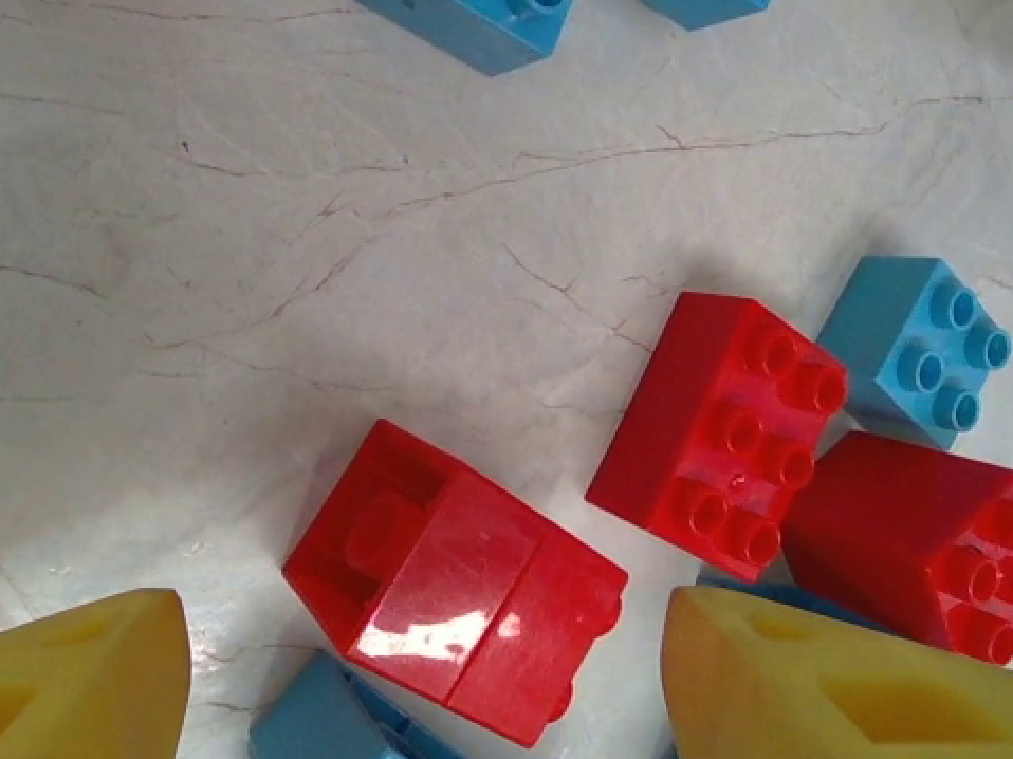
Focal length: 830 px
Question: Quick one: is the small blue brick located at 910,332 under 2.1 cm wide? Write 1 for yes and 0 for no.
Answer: 0

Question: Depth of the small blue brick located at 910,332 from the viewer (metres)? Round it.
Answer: That's 0.17 m.

